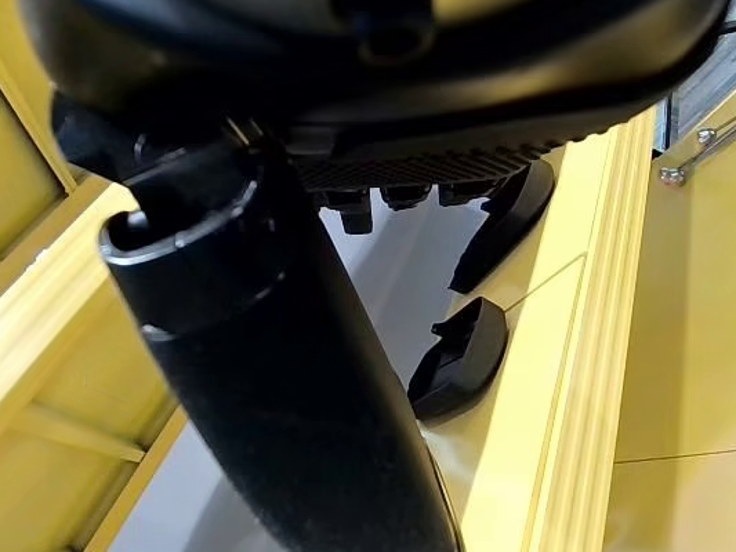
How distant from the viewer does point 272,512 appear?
6.2 cm

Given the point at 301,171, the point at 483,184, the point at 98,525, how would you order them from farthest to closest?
the point at 98,525, the point at 483,184, the point at 301,171

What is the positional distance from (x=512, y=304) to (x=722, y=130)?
2.073 feet

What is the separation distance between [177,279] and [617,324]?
0.354 m

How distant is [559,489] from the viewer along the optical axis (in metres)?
0.261

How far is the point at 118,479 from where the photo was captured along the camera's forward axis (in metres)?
0.496

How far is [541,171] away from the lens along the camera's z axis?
0.536m

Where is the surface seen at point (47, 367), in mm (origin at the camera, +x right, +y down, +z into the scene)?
(-212, 61, 263)

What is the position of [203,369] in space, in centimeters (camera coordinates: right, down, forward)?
(-2.2, 1.2, 5.3)

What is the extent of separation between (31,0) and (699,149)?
998 millimetres

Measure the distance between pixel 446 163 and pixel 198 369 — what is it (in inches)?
1.93

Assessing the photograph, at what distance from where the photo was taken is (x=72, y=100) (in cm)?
5.0

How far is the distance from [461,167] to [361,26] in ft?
0.108

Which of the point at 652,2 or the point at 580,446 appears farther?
the point at 580,446

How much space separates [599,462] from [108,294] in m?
0.358

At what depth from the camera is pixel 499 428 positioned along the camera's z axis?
0.350 metres

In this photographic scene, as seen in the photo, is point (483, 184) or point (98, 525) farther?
point (98, 525)

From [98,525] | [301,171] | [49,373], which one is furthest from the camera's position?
[98,525]

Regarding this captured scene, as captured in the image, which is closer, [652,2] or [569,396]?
[652,2]

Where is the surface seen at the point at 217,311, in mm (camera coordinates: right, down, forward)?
(-19, 4, 51)

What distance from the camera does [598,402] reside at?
0.293 metres

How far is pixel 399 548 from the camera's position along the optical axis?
0.067m

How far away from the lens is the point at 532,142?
0.063 m
